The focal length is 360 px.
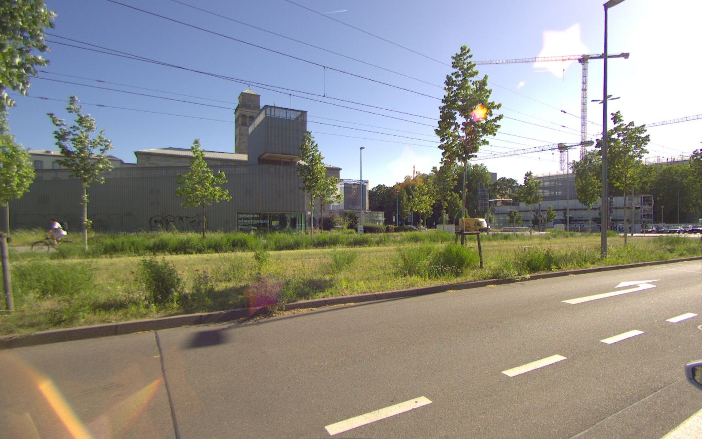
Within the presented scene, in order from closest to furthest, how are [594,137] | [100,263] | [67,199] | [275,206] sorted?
[100,263] < [594,137] < [67,199] < [275,206]

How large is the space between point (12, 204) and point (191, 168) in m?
13.5

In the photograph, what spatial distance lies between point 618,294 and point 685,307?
3.34ft

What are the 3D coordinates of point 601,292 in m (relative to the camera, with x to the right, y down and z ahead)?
(4.99, 1.37, 7.25)

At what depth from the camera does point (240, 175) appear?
3679 cm

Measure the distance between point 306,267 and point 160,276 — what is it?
4070 millimetres

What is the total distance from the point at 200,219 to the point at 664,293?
1376 inches

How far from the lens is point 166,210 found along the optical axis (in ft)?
111

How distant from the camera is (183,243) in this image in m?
14.5

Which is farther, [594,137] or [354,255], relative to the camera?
[594,137]

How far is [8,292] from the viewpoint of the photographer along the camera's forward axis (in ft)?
17.9

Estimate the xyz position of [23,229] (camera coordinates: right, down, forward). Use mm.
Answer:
(-23302, 494, 25446)

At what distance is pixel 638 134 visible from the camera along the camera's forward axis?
14.5 metres

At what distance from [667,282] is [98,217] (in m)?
37.4

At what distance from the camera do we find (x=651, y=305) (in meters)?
6.26

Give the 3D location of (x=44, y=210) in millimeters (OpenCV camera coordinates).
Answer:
(-25426, -937, 29611)

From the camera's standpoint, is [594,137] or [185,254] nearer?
[185,254]

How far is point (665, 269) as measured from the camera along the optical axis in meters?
10.7

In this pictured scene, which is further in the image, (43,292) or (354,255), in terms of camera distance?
(354,255)

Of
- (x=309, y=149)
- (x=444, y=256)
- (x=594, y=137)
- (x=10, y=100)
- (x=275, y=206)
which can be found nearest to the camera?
(x=10, y=100)

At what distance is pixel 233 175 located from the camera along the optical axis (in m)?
36.4

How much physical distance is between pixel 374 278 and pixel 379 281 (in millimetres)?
407

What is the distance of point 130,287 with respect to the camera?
693 cm
